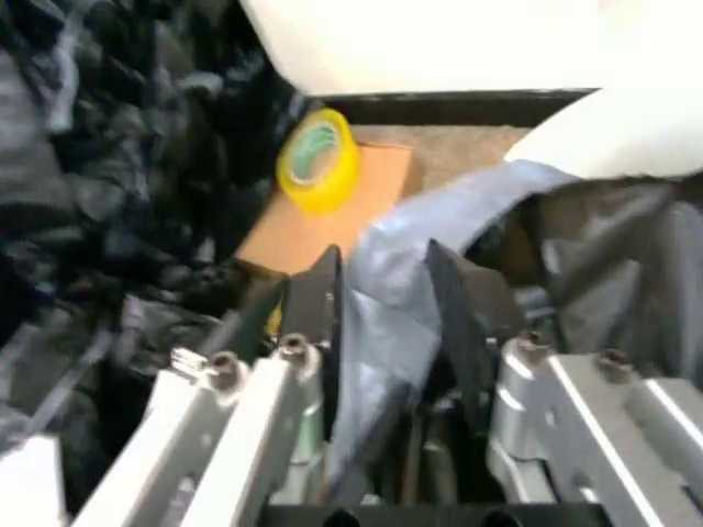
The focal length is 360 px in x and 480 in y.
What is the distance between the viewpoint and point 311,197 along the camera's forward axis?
523 millimetres

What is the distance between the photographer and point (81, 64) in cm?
46.7

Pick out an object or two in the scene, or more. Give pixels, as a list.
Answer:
- garbage bag (383,318)

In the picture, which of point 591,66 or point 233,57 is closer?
point 591,66

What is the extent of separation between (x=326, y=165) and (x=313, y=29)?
16.0cm

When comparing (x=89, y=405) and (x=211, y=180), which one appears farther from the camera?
(x=211, y=180)

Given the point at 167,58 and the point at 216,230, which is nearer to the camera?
the point at 167,58

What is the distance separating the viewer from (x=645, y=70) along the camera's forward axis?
1.312ft

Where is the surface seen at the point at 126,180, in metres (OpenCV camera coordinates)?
(-0.322, -0.093, 0.519)

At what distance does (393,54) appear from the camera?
0.528 metres

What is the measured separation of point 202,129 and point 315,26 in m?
0.208

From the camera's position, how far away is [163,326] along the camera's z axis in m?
0.384

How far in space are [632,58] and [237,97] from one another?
1.757 feet

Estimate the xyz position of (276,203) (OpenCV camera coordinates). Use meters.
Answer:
(-0.116, -0.075, 0.580)

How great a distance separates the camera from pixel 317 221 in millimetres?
534

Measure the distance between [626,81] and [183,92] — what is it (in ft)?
1.836

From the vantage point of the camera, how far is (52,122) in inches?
18.55

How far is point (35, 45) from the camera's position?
473mm
